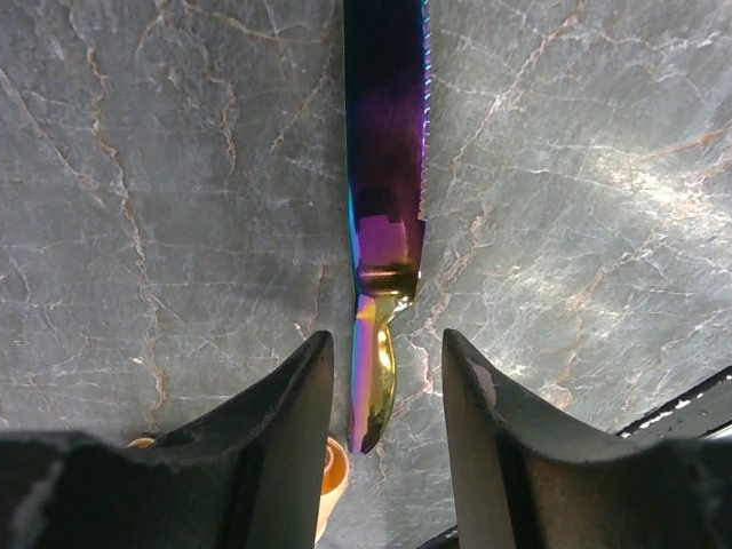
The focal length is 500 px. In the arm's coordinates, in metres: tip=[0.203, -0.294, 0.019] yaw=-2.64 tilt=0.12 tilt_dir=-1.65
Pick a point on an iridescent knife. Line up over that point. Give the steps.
Iridescent knife: pixel (389, 25)
Going straight down, the gripper lands at: (384, 326)
Gap right in the image ≈ 0.002 m
Gap up in the image ≈ 0.087 m
Image right, in the arm's axes = (cos(yaw), sin(yaw)) = (cos(-2.64), sin(-2.64)) = (-0.877, -0.481)
Image up, in the arm's axes = (-sin(yaw), cos(yaw)) = (0.481, -0.877)
Move = gap right * image right + gap up * image up = 0.002 * (-0.877, -0.481) + 0.087 * (0.481, -0.877) = (0.040, -0.077) m
New position = tip + move = (0.203, -0.294) + (0.040, -0.077) = (0.243, -0.371) m
Distance to move = sqrt(0.040^2 + (-0.077)^2) = 0.087 m
Lined up already (within 0.02 m)? 0.087 >= 0.02, so no
